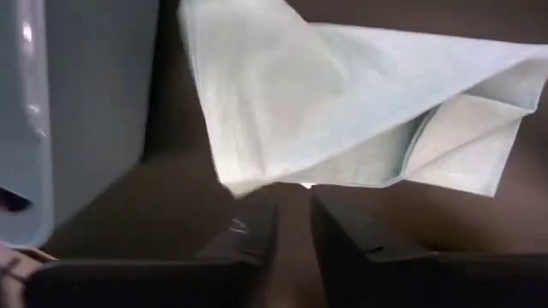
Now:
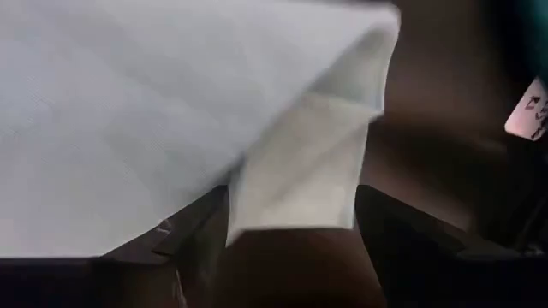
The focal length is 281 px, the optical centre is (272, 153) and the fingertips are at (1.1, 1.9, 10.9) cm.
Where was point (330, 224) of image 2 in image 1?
[475, 191]
